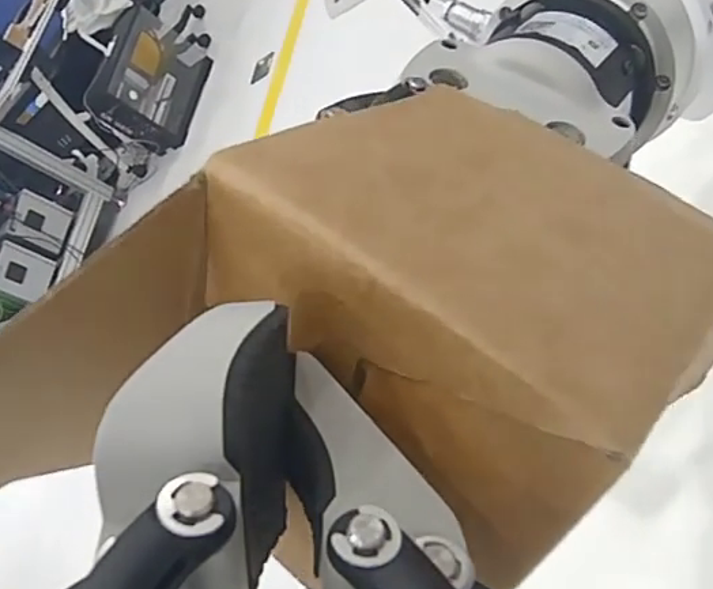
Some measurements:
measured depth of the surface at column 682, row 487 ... 0.41 meters.
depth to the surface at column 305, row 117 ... 2.29 meters.
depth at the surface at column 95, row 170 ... 3.26 meters.
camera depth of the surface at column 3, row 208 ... 3.16 meters.
